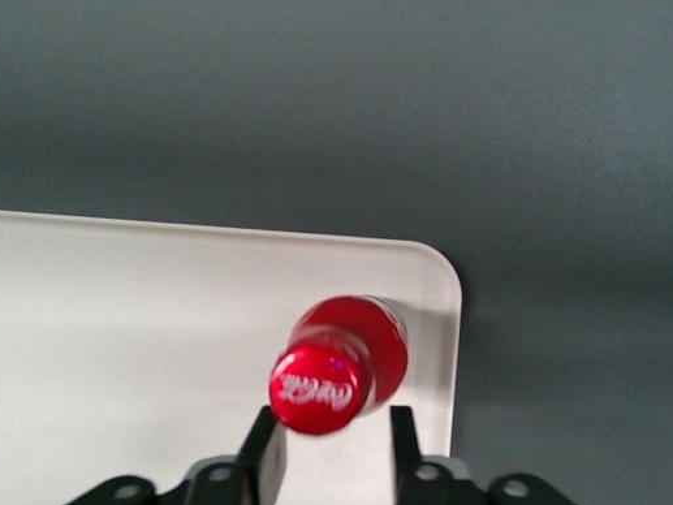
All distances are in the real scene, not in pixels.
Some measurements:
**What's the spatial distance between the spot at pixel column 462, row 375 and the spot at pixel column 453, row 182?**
4.8 inches

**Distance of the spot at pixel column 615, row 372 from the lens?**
Around 11.8 inches.

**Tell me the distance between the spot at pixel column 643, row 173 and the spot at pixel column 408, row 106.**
~6.1 inches

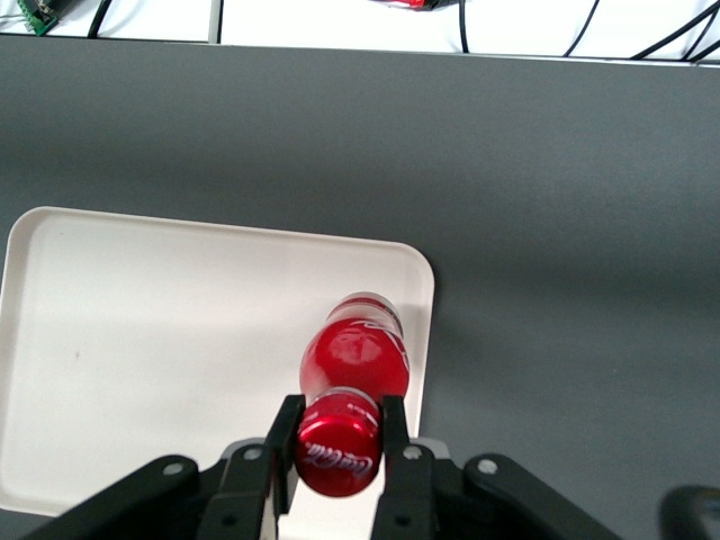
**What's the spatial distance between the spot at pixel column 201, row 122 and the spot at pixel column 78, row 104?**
4.6 inches

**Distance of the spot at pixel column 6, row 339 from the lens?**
Around 15.1 inches.

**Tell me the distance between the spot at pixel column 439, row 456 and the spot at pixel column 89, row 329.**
~14.8 inches

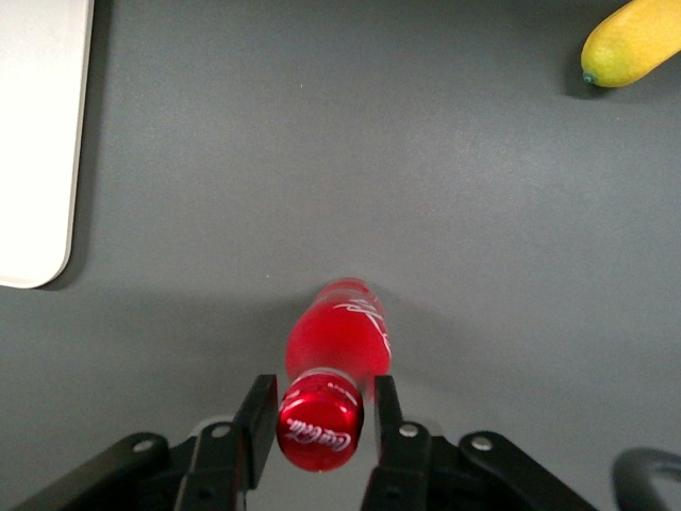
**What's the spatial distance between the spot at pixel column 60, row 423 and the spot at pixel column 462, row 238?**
13.6 inches

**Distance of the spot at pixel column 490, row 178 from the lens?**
Around 11.7 inches.

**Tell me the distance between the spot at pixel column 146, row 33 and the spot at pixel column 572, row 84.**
~12.3 inches

